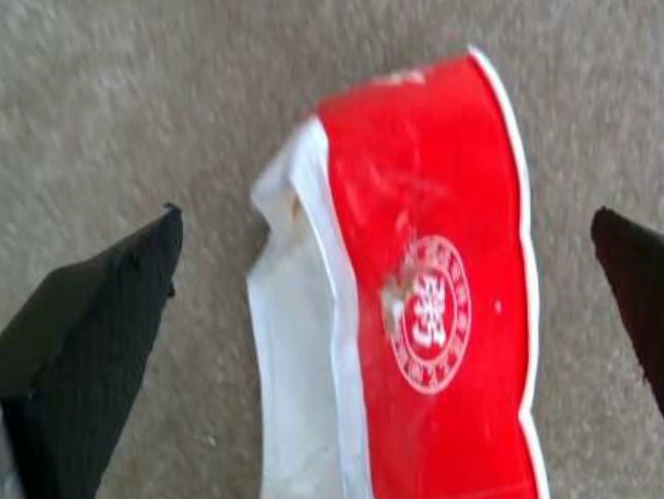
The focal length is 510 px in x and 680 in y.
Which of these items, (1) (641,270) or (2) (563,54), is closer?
(1) (641,270)

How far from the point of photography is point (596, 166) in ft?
0.752

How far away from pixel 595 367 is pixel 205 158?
18.3 centimetres

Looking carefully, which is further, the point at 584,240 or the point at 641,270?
the point at 584,240

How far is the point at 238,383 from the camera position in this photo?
0.664 feet

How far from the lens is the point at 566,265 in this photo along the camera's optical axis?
0.734 feet

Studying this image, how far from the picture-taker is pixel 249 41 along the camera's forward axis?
211 millimetres

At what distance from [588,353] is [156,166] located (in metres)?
0.195

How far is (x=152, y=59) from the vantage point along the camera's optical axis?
20.6 centimetres

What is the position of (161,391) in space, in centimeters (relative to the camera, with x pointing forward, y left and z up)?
(19.8, 6.6, -4.1)

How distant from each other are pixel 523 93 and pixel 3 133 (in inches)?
8.53

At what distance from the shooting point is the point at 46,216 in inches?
7.76

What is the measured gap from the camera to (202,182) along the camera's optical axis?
0.205 meters

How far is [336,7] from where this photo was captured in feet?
0.713

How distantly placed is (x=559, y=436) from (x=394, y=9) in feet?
0.518

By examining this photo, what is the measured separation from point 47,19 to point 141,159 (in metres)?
0.056

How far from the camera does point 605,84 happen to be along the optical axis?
0.233 metres

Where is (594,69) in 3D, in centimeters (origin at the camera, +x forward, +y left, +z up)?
(23.2, -12.4, 6.4)

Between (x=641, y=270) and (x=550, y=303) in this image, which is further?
(x=550, y=303)

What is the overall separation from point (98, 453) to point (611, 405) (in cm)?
21.4

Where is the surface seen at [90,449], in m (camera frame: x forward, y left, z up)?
(0.087, 0.041, -0.025)
